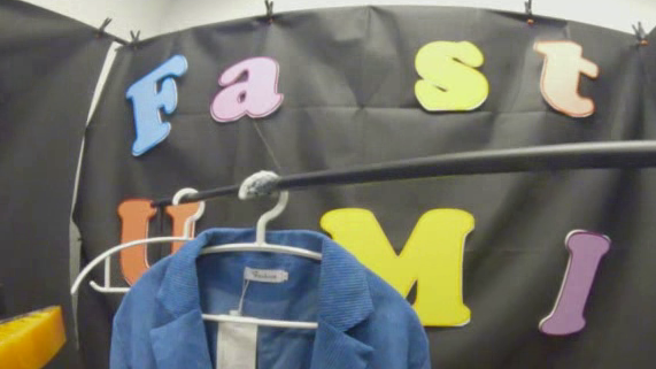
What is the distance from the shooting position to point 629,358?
56.8 centimetres

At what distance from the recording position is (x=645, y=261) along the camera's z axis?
2.057 feet

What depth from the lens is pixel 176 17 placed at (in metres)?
1.64

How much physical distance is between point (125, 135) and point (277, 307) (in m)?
0.94

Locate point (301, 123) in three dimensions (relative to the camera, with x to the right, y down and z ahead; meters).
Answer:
(-0.070, -0.182, 0.946)

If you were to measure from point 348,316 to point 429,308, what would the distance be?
1.467ft

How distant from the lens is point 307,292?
39.5 cm

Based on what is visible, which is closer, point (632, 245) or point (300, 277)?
point (300, 277)

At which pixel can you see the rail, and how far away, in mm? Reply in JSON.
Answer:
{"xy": [501, 161], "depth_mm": 222}

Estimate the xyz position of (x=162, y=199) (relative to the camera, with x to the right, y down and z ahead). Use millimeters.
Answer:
(-458, 32, 941)

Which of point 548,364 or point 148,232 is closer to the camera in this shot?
point 548,364

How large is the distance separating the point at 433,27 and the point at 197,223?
35.89 inches

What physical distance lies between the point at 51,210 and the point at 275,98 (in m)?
0.77

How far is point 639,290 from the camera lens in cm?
61.2

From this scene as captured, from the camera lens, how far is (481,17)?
3.114 feet

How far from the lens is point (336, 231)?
0.83 m

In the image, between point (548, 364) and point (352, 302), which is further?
point (548, 364)

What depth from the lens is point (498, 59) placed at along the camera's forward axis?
89.4 cm
